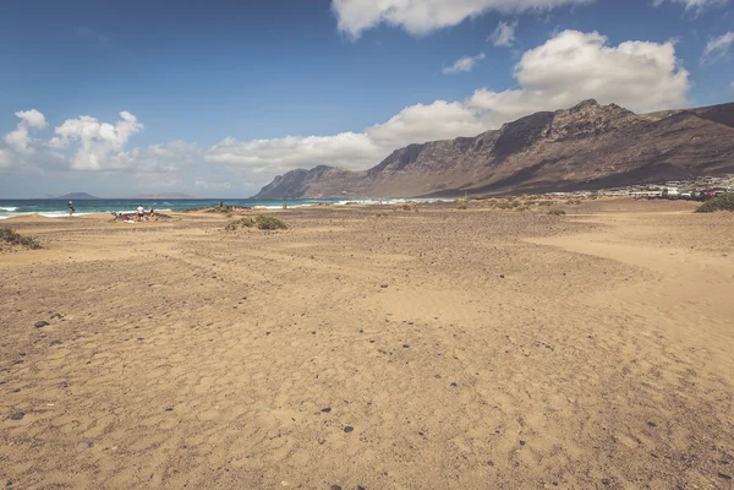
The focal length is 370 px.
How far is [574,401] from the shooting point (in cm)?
474

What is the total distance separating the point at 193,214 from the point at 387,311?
4951 cm

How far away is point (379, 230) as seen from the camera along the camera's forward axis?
2673 cm

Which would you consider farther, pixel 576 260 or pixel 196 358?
pixel 576 260

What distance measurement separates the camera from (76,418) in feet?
14.1

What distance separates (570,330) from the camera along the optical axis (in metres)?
7.19

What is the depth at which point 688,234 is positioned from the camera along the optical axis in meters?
19.9

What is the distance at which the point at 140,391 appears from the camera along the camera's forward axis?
493 cm

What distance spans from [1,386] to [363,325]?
5.51 m

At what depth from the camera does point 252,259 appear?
49.5 feet

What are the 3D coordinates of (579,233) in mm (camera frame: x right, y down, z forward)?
(13249, -725, 22938)

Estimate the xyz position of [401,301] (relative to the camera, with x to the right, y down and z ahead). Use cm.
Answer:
(86, 141, 909)

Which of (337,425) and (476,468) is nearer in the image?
(476,468)

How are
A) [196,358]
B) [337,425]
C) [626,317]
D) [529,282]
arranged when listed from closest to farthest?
[337,425] → [196,358] → [626,317] → [529,282]

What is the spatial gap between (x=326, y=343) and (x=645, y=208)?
48.6 meters

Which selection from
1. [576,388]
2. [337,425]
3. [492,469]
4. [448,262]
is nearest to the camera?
[492,469]

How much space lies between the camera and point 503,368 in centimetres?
563

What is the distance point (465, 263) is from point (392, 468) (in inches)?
421

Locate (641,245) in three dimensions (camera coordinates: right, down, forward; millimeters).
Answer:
(12939, 29, 17312)

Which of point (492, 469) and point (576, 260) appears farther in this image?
point (576, 260)

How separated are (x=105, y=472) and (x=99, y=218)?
50794mm

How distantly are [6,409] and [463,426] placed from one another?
545 centimetres

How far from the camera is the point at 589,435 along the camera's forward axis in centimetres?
409
